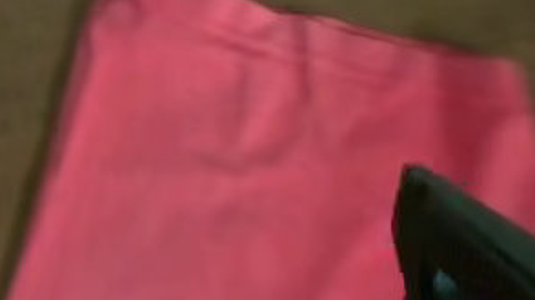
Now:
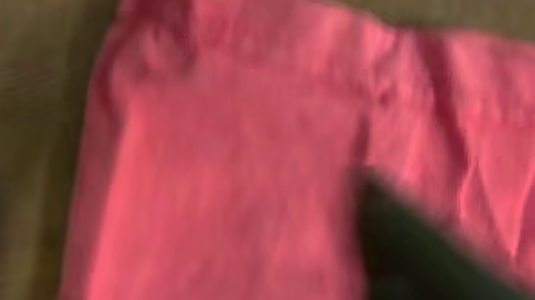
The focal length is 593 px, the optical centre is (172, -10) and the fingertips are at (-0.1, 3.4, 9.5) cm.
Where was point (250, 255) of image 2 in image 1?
[166, 142]
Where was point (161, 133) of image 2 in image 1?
[119, 64]
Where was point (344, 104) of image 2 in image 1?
[234, 57]
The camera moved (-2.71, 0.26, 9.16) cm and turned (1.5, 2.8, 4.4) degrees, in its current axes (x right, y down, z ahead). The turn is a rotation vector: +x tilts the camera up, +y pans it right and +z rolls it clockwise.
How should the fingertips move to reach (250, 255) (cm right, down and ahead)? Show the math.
Match in image 1: (166, 142)
Lens distortion: small
Corrected for the turn = (166, 142) rotated by (-1.5, -2.8, -4.4) degrees = (149, 160)
Parallax in x = 149 - 250 = -101 px
Pixels from centre = 149 - 172 = -23 px
Depth = (focal length * move right - pixels from centre * move ahead) / parallax = (593 * (-2.71) - (-23) * 9.16) / (-101) = (-1607.03 - (-210.68)) / (-101) = -1396.35 / (-101) = 13.8 cm
Right of the camera = (x - centre x) * depth / focal length = (250 - 172) * 13.8 / 593 = 1.8 cm
Down from the camera = (y - centre y) * depth / focal length = (255 - (-10)) * 13.8 / 593 = 6.2 cm
Offset = (right, down, depth) - fingertips = (1.8, 6.2, 13.8) - (-0.1, 3.4, 9.5) = (1.9, 2.8, 4.3) cm
If I closed now, would that point be between the fingertips? no
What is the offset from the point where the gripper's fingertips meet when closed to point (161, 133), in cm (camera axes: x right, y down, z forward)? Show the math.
Match in image 1: (119, 64)
Lens distortion: small
Corrected for the turn = (119, 64) rotated by (-1.5, -2.8, -4.4) degrees = (96, 85)
Parallax in x = 96 - 161 = -65 px
Pixels from centre = 96 - 172 = -76 px
Depth = (focal length * move right - pixels from centre * move ahead) / parallax = (593 * (-2.71) - (-76) * 9.16) / (-65) = (-1607.03 - (-696.16)) / (-65) = -910.87 / (-65) = 14.0 cm
Right of the camera = (x - centre x) * depth / focal length = (161 - 172) * 14.0 / 593 = -0.3 cm
Down from the camera = (y - centre y) * depth / focal length = (133 - (-10)) * 14.0 / 593 = 3.4 cm
Offset = (right, down, depth) - fingertips = (-0.3, 3.4, 14.0) - (-0.1, 3.4, 9.5) = (-0.2, 0.0, 4.5) cm
If I closed now, would that point be between the fingertips? no
